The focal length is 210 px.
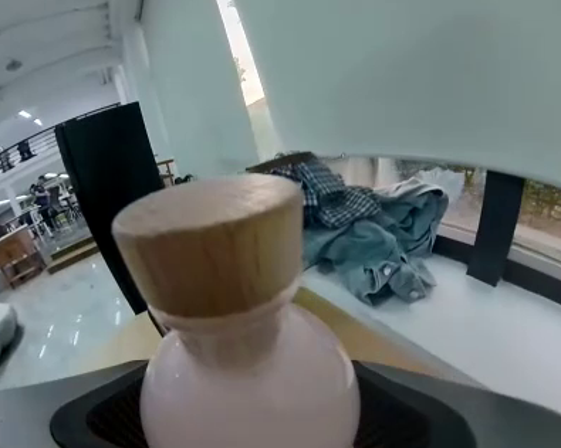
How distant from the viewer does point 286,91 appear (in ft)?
2.38

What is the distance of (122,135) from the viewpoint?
78.2 cm

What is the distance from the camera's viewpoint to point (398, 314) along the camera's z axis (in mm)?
365

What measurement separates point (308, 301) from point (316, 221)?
0.612 ft

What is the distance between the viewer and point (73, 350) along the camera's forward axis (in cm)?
78.5

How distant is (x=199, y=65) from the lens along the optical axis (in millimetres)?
1066

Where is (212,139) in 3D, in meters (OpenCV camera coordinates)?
(-0.419, -0.548, 1.299)

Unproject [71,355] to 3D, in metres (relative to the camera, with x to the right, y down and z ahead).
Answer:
(-1.232, 0.745, 0.757)

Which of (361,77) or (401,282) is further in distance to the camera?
(361,77)

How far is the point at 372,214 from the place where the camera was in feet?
1.44

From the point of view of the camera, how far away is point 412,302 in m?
0.38

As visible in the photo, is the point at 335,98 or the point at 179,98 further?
the point at 179,98

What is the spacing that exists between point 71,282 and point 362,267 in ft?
9.05

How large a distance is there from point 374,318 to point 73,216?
17.480 ft

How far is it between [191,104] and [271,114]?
2.912ft

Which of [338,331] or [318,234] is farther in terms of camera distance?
[318,234]

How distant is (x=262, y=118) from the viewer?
92.2 cm

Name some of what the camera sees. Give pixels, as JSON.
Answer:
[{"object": "container", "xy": [244, 396]}]
